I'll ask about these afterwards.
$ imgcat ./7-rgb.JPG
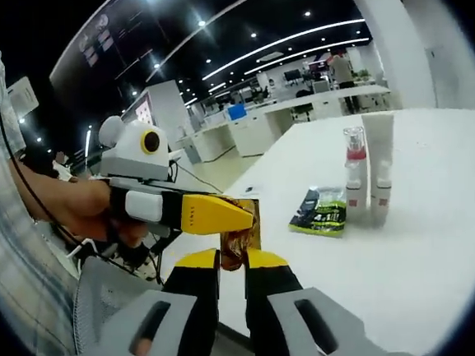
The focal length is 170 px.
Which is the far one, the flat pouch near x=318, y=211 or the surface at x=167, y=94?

the surface at x=167, y=94

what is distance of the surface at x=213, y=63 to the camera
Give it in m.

4.56 metres

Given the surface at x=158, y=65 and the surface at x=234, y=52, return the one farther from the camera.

the surface at x=234, y=52

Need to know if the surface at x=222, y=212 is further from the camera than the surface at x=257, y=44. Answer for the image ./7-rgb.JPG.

no

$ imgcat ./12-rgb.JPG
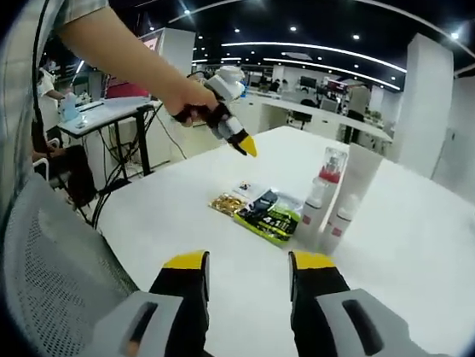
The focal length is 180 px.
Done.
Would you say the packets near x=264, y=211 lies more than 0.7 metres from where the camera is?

no

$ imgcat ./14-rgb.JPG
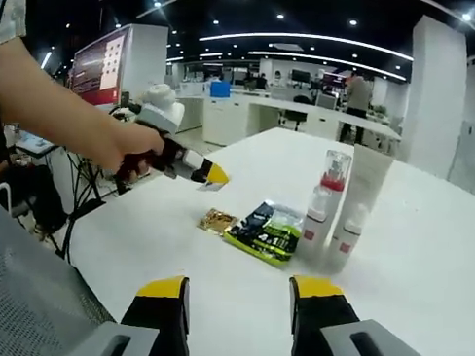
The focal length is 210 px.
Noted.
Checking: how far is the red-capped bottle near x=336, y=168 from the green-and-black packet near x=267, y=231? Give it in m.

0.17 metres

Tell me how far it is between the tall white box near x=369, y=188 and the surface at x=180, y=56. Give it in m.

6.04 metres

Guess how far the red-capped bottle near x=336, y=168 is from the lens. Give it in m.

0.27 metres

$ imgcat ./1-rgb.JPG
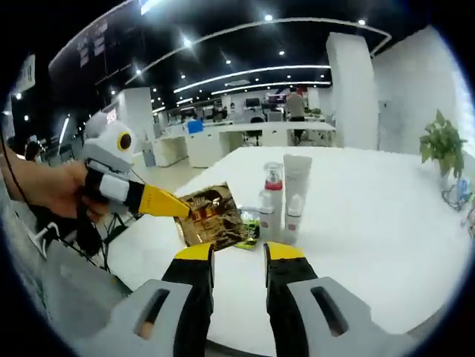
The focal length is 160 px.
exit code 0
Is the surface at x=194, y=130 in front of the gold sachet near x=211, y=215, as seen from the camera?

no

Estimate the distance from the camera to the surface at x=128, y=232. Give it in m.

0.37 metres

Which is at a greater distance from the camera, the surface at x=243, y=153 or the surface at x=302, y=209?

the surface at x=243, y=153

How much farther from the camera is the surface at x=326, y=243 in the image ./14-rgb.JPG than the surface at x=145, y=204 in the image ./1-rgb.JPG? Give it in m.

0.20 metres

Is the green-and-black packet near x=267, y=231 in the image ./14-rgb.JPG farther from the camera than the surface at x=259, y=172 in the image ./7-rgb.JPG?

no

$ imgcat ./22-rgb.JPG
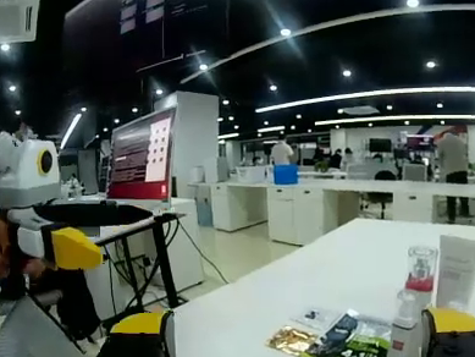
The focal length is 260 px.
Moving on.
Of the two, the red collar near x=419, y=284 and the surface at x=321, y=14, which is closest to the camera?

the red collar near x=419, y=284

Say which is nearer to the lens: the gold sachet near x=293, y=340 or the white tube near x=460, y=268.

the white tube

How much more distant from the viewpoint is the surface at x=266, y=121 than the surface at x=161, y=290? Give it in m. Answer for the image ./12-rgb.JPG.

2.75 metres

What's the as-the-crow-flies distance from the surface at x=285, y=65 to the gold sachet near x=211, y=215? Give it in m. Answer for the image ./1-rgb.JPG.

5.47 metres

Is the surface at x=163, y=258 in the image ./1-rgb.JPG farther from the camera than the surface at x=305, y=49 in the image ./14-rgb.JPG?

no

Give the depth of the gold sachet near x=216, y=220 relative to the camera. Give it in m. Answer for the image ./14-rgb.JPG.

0.38 metres

